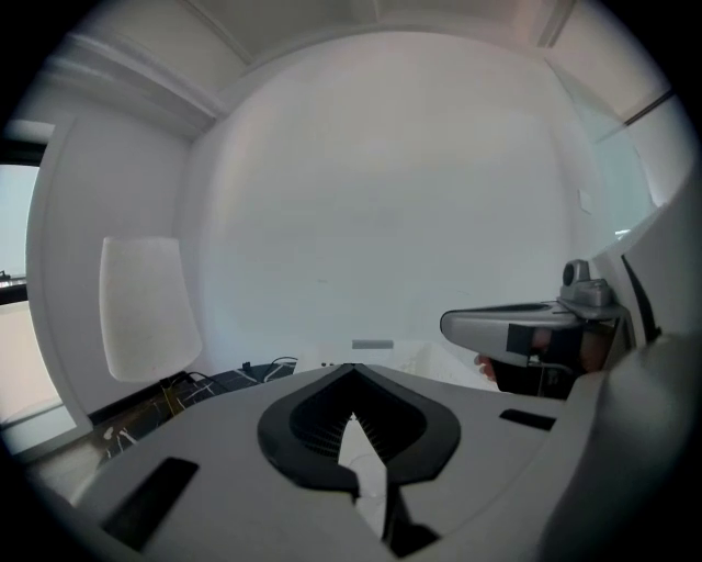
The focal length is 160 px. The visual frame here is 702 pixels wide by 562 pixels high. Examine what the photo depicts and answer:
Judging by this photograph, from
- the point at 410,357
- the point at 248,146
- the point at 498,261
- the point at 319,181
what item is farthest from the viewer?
the point at 248,146

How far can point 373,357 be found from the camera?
0.957ft

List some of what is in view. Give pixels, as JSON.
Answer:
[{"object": "lamp", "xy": [148, 307]}]

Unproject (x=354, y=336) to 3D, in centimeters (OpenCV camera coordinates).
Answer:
(1.3, 18.3, 53.7)

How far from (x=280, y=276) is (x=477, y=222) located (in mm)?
689

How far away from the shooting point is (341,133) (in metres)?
0.487

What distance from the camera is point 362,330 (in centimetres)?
52.9

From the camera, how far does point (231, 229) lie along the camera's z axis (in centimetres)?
64.9

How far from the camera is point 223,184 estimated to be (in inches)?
25.76

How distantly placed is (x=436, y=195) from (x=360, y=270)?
330 millimetres

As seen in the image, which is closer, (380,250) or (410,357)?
(410,357)

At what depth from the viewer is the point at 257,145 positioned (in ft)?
1.919

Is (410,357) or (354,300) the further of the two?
(354,300)

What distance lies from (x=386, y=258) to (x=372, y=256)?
44 mm

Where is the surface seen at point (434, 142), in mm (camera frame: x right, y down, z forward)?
(275, -459, 414)

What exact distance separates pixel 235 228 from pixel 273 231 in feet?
0.780

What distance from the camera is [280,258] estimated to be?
0.587 m

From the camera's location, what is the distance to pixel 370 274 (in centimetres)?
50.9
